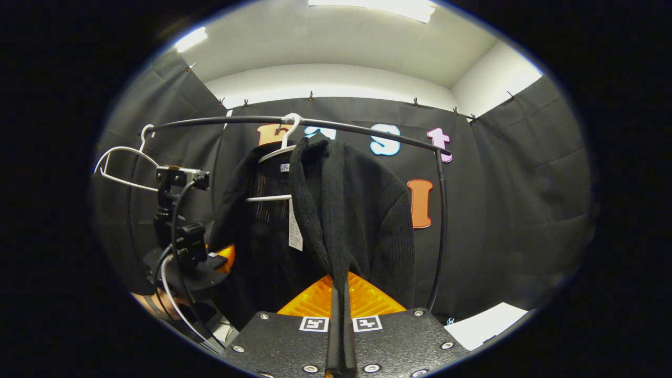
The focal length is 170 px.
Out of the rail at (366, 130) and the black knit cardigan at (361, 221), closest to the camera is the black knit cardigan.
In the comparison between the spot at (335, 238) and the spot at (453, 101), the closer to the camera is the spot at (335, 238).
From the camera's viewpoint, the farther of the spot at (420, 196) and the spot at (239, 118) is the spot at (420, 196).
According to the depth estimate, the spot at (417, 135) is 104.3 centimetres from the camera.
